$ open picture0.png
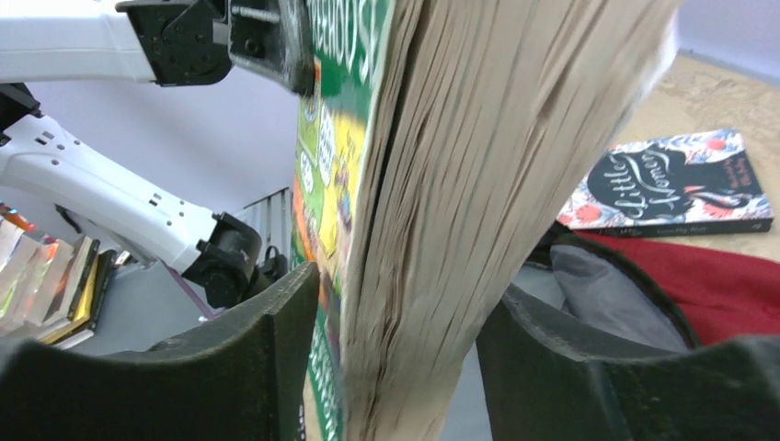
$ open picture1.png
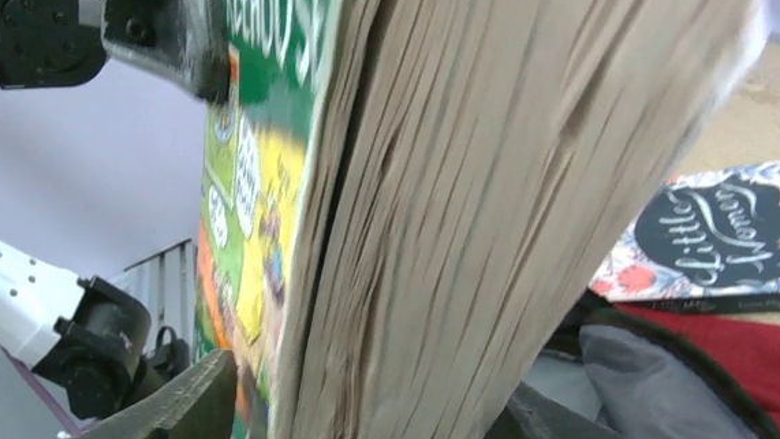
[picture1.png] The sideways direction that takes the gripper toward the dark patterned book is right.
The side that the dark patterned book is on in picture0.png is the right.
